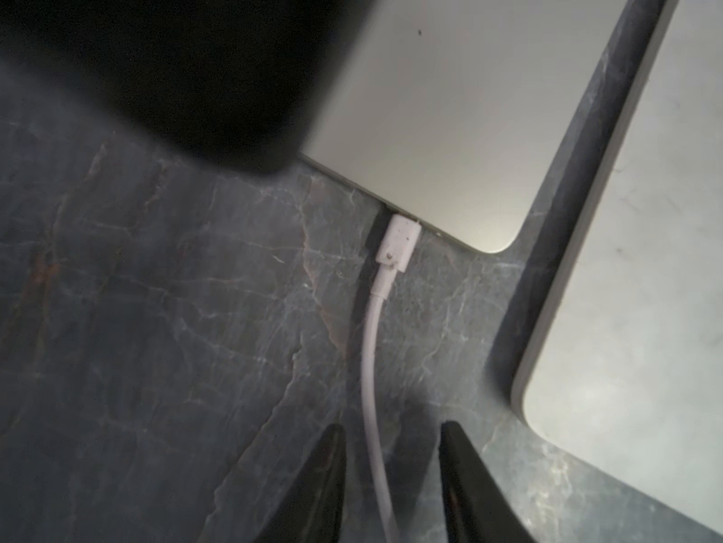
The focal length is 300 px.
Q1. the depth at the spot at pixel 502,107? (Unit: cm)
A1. 10.5 cm

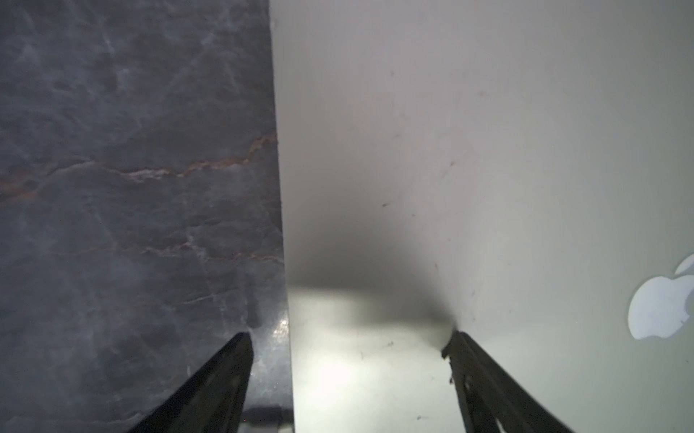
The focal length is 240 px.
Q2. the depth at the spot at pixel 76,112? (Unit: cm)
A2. 7.7 cm

